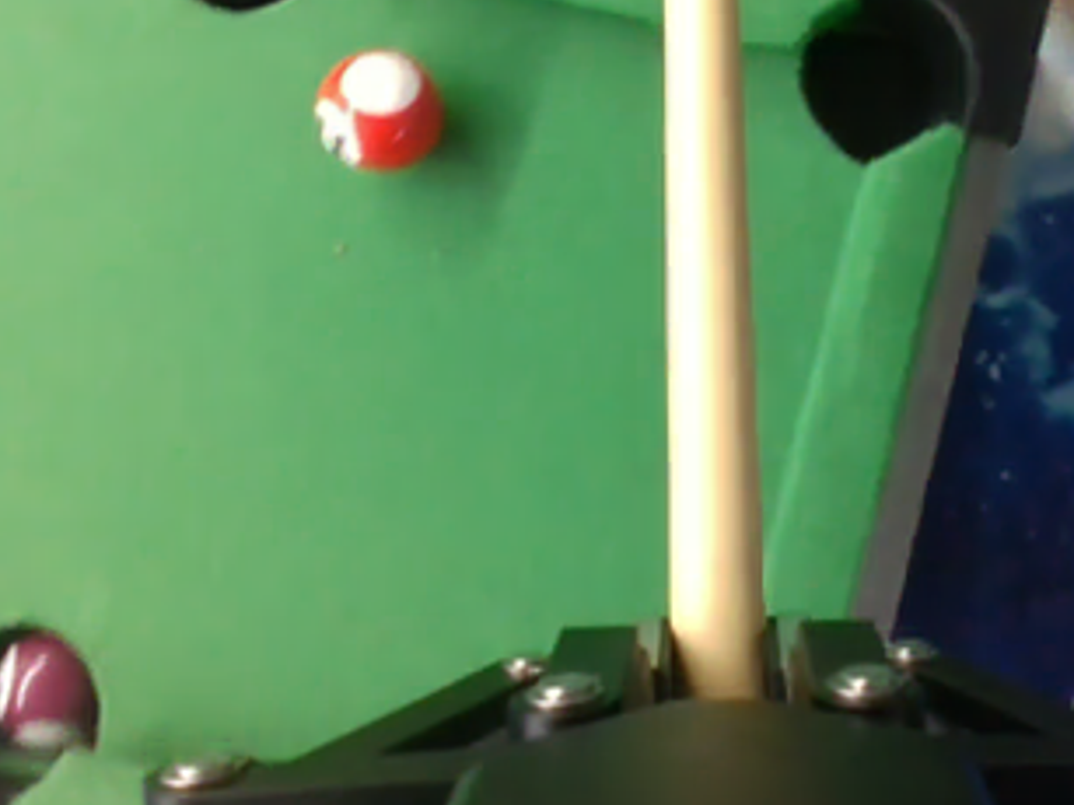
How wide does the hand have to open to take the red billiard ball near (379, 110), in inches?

about 1.0 in

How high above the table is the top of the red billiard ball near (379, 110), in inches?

about 3.0 in

